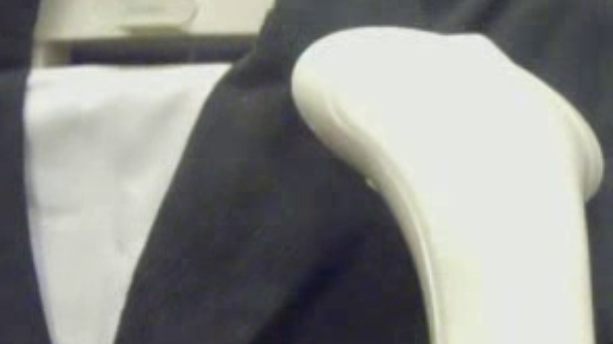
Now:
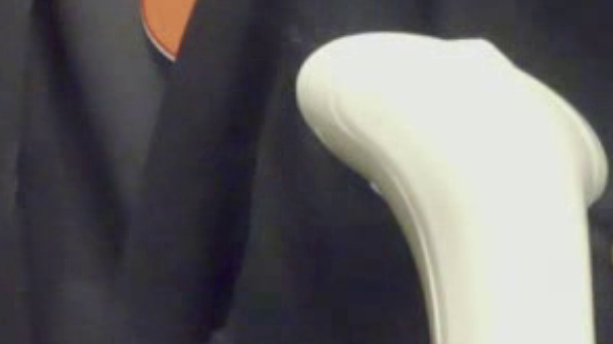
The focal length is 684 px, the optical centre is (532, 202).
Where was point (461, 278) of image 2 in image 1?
moved
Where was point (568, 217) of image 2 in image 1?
moved
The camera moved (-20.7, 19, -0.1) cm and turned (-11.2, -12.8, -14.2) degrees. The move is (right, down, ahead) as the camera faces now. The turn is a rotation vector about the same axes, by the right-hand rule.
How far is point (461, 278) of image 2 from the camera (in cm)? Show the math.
In image 1: it moved, so can't triangulate
Depth ≈ 12.4 cm
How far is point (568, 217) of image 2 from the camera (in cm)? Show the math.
In image 1: it moved, so can't triangulate
Depth ≈ 13.5 cm
